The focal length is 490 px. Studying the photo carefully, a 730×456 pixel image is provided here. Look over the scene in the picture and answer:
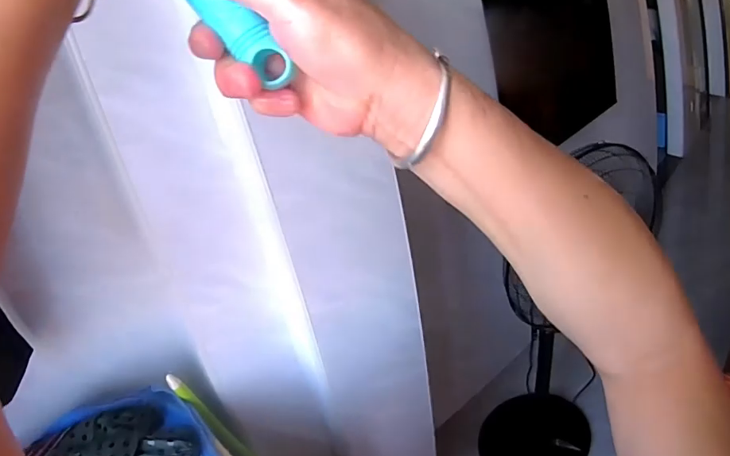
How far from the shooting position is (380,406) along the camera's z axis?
3.402ft

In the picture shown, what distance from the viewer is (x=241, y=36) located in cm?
22.1

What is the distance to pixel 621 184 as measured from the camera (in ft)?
3.428

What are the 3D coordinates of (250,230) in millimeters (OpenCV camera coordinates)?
(-196, 4, 830)

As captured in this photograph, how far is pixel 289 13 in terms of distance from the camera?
0.200 m

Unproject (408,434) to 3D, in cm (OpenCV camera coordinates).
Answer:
(12.5, 49.6, 112.5)

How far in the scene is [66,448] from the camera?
690mm

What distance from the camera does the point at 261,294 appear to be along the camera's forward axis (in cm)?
87.6

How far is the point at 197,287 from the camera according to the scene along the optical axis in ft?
2.683

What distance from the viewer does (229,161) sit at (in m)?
0.774

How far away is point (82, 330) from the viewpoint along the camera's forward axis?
83.1cm
